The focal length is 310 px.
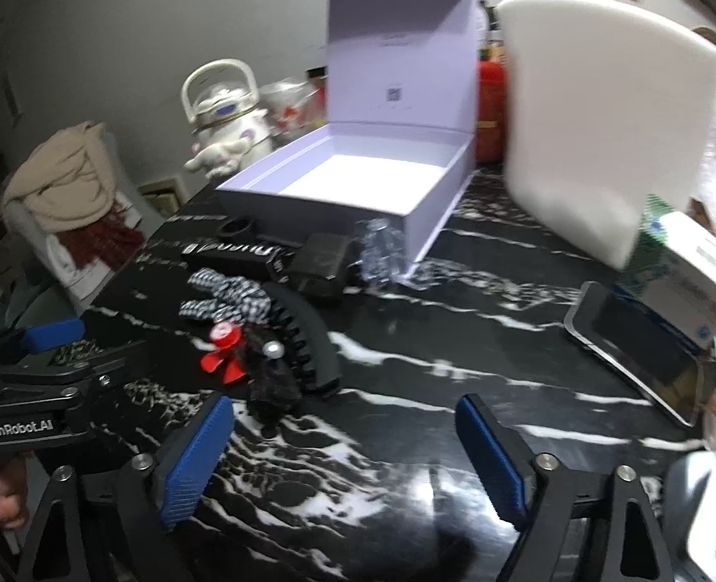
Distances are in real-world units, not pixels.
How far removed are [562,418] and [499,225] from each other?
20.4cm

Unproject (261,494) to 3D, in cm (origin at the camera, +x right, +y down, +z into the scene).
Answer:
(-5.4, 11.4, 14.3)

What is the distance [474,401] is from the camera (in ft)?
0.330

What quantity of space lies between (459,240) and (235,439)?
0.819 ft

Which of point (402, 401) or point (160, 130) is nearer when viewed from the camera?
point (402, 401)

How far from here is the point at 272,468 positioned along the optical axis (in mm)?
155

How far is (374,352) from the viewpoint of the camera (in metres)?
0.207

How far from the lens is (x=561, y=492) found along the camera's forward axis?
0.174 ft

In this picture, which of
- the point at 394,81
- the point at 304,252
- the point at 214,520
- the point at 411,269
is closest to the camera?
the point at 214,520

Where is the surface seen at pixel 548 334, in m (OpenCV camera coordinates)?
(0.140, 0.029, 0.197)

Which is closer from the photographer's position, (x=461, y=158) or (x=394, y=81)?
(x=461, y=158)

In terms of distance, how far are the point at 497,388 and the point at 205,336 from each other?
0.730ft

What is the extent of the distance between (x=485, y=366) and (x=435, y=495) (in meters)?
0.088

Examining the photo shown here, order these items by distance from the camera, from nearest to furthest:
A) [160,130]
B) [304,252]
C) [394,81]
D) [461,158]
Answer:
[304,252] → [461,158] → [394,81] → [160,130]

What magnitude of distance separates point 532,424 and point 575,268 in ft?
0.541

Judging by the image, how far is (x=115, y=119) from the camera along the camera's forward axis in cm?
74.5

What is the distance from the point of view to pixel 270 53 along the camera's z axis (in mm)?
543

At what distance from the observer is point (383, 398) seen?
0.181 m

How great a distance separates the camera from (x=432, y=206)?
260 millimetres

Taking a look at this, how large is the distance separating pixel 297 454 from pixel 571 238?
1.017 ft

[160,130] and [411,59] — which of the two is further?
[160,130]

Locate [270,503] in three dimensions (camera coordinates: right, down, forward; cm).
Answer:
(-4.7, 11.7, 13.9)

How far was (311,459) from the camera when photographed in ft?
0.517
